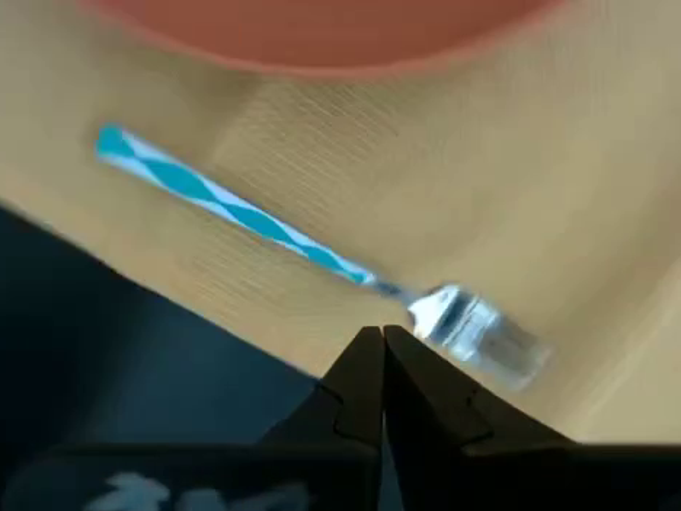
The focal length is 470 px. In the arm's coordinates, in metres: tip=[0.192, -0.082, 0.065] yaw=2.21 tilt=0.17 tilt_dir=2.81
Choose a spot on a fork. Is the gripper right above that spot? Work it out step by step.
Fork: pixel (288, 239)
Spot straight below the gripper: (338, 268)
Gap right in the image ≈ -0.018 m
Gap up in the image ≈ 0.011 m
Image right, in the arm's axes = (cos(yaw), sin(yaw)) = (cos(2.21), sin(2.21)) = (-0.597, 0.803)
Image up, in the arm's axes = (-sin(yaw), cos(yaw)) = (-0.803, -0.597)
Move = gap right * image right + gap up * image up = -0.018 * (-0.597, 0.803) + 0.011 * (-0.803, -0.597) = (0.002, -0.021) m
New position = tip + move = (0.192, -0.082) + (0.002, -0.021) = (0.194, -0.103) m
Distance to move = sqrt(0.002^2 + (-0.021)^2) = 0.021 m
Lined up (within 0.02 m)? 0.021 >= 0.02, so no
